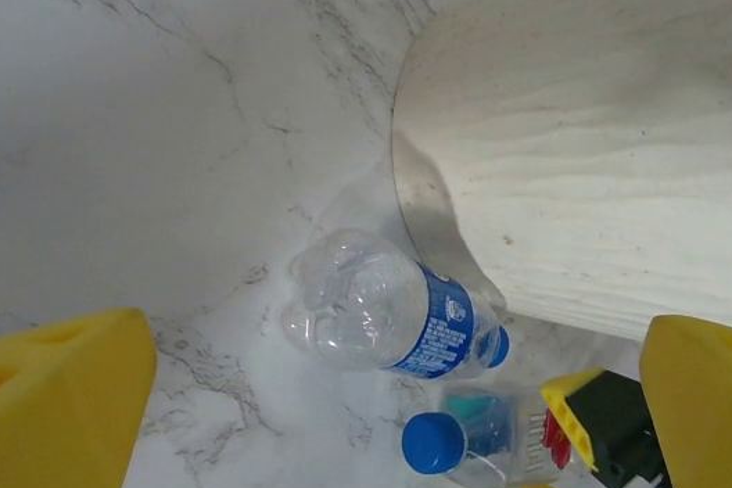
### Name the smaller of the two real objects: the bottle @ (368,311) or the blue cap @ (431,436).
blue cap

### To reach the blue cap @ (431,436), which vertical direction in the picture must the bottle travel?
down

